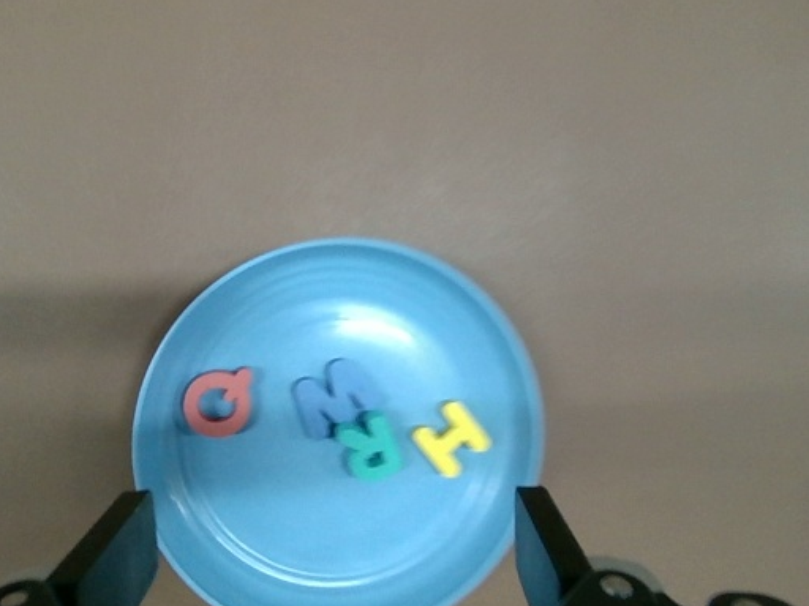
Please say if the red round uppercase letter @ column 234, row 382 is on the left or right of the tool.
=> Left, I think.
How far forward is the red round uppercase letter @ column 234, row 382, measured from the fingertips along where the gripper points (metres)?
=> Still 0.141m.
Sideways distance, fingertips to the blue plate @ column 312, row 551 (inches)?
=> Probably 0.8in to the left.
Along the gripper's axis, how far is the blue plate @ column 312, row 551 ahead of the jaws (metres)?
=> 0.138m forward.
